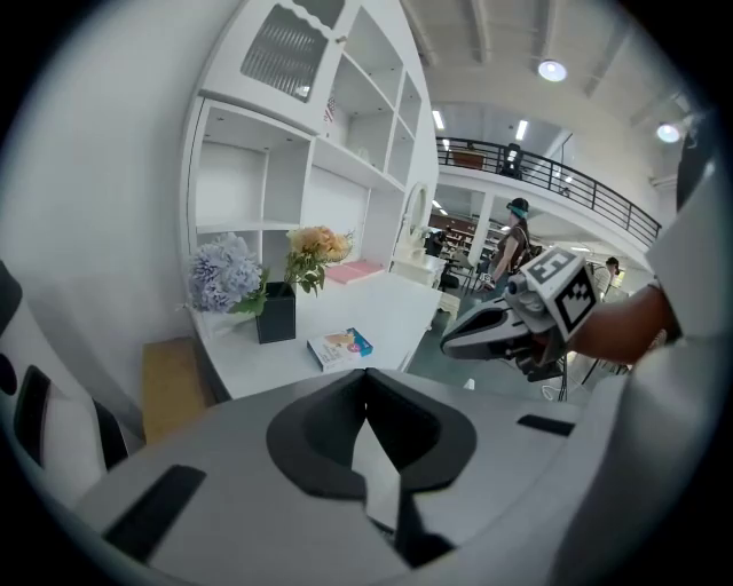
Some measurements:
sensor-to-packet at [340, 347] distance (millimeters): 389
closer to camera (the spot at [418, 216] vs the spot at [384, 239]): spot at [384, 239]
the spot at [440, 329] camera depth (millimeters): 2000
distance camera to the spot at [375, 164] (millimeters): 681
